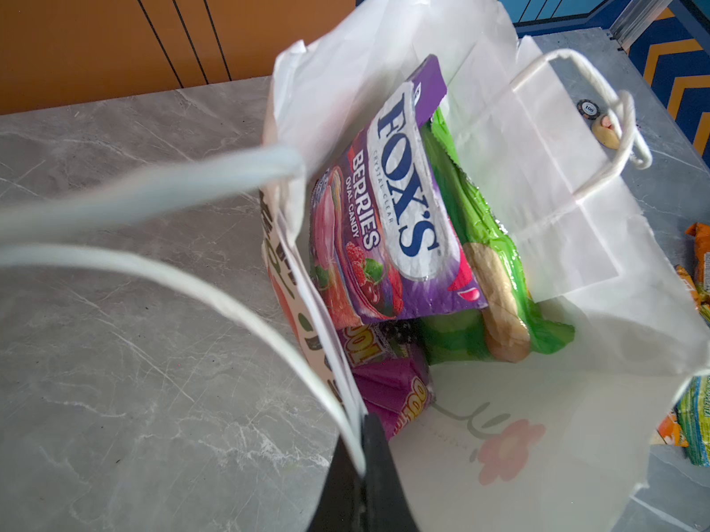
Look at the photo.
The spot at pixel (42, 452) lies at roughly 302 mm from the camera.
A straight line from the spot at pixel (709, 124) to the spot at pixel (95, 407) would be 1024 mm long.
Measured from the camera, the spot at pixel (219, 236) is 382 mm away.
The range from the camera to the spot at pixel (709, 124) is 528 mm.
The spot at pixel (84, 115) sits 420 mm from the camera.
